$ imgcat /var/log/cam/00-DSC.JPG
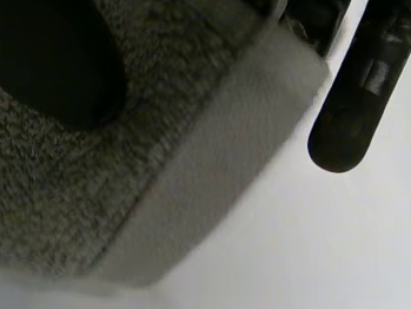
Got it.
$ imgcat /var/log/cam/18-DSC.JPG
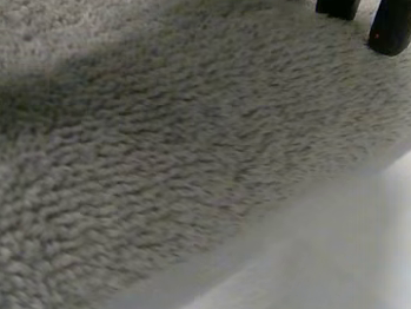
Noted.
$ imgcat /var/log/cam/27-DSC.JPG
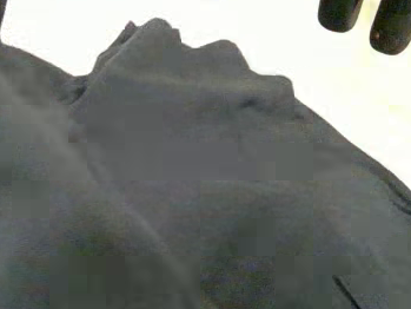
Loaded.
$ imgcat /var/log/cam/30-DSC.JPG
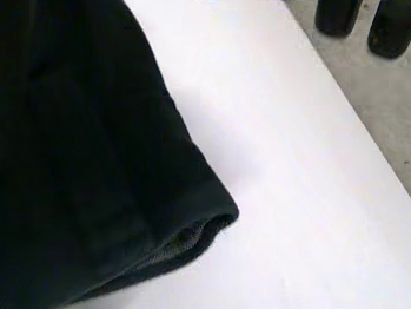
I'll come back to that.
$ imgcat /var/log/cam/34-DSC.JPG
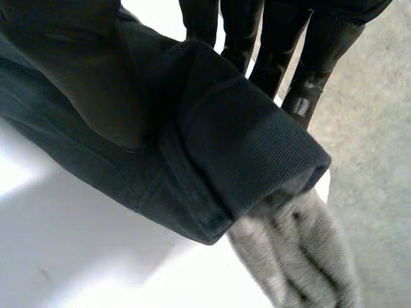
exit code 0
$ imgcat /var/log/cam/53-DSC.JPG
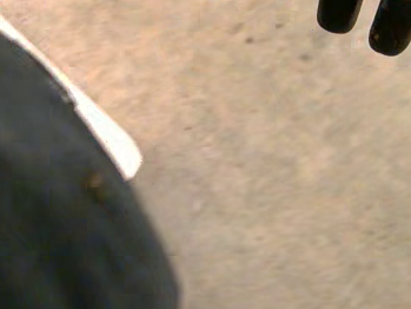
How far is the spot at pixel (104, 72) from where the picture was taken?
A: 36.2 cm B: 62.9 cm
B
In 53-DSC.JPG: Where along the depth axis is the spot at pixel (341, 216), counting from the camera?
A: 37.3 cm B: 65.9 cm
B
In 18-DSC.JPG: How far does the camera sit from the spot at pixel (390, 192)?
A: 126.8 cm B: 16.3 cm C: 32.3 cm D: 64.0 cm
B
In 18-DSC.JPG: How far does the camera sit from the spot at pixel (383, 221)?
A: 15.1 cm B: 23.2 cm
A
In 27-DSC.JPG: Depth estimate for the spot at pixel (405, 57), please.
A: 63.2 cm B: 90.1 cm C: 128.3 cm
A
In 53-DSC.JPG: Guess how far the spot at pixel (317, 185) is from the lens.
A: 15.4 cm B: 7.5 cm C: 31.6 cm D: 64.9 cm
D
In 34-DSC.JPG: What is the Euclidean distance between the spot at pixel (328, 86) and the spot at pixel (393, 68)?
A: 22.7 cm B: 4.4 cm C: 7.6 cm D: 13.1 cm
D
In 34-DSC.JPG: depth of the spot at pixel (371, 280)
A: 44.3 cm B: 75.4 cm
B
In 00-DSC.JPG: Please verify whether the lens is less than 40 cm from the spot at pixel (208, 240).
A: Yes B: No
A
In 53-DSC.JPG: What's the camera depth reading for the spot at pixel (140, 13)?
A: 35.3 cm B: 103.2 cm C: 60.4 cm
C
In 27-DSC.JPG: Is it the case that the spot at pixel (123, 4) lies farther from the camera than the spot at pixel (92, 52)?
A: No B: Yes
B
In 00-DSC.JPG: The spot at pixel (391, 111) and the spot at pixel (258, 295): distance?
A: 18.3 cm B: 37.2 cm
A
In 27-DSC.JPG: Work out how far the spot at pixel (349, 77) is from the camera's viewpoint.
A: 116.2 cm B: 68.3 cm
B
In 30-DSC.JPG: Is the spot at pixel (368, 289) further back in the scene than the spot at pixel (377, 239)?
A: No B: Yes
A
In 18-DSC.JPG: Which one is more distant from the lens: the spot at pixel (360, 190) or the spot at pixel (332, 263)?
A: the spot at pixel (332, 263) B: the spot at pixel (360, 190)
B
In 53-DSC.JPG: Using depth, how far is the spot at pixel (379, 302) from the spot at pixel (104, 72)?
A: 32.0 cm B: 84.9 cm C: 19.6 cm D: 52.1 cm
D
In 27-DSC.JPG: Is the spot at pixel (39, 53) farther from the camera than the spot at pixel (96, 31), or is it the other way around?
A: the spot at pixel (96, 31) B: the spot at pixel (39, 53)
A
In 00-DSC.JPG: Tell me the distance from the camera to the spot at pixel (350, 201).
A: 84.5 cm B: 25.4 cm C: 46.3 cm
B
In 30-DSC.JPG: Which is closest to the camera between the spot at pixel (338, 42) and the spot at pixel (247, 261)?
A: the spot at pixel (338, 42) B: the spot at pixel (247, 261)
B
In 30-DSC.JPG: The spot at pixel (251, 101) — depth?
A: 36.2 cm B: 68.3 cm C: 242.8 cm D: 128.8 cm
A
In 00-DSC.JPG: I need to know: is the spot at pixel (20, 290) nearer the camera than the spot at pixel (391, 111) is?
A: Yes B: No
A
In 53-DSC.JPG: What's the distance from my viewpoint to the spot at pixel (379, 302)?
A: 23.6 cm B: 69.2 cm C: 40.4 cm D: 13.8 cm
B
